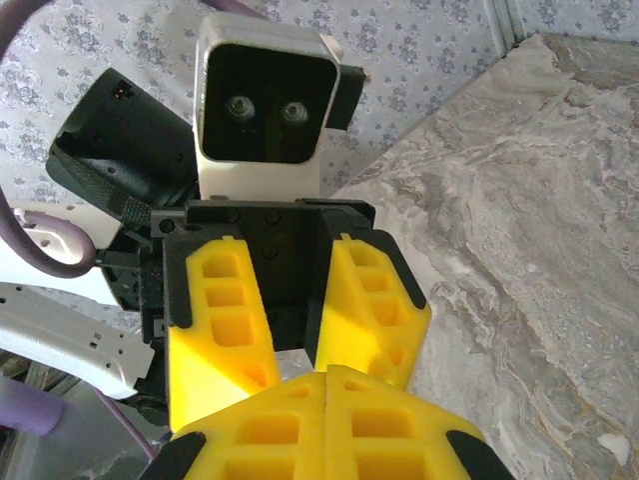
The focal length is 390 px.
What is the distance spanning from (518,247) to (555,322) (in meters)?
0.101

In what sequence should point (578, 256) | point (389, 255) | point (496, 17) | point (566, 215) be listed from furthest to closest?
point (496, 17)
point (566, 215)
point (578, 256)
point (389, 255)

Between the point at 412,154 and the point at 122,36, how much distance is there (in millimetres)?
476

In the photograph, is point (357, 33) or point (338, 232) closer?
point (338, 232)

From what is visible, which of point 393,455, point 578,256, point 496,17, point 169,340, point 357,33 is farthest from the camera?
point 496,17

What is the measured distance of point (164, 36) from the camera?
1.858 ft

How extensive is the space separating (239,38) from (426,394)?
1.267ft

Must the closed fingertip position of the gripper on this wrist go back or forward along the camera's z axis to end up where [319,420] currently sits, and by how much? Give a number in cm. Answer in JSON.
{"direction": "back", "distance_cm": 2.6}

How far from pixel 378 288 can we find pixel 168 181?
128mm

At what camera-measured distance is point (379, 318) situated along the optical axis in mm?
124

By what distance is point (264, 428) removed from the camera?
0.073 metres

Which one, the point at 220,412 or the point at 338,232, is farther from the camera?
the point at 338,232

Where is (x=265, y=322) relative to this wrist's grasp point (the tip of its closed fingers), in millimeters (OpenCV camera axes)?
(-16, -13, 14)

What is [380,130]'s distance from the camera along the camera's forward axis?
2.502 feet

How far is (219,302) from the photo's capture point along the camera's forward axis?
0.113 meters

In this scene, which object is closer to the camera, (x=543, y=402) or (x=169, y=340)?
(x=169, y=340)

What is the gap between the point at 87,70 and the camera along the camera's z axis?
0.555 metres

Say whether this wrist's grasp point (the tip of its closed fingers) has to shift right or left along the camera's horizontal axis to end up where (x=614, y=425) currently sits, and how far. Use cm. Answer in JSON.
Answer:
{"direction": "right", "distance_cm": 23.3}

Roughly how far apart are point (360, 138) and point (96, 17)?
461mm

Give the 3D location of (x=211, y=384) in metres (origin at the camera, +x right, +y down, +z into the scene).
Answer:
(-0.027, 0.035, 0.095)

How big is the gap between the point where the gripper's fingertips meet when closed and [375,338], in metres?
0.026

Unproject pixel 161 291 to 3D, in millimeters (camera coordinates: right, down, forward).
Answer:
(-64, 20, 155)

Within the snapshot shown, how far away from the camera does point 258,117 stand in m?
0.136

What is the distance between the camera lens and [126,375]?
1.377 feet

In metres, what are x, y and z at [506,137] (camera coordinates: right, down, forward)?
(0.272, -0.150, 0.566)

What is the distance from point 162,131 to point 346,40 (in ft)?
1.803

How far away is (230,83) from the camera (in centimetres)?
12.5
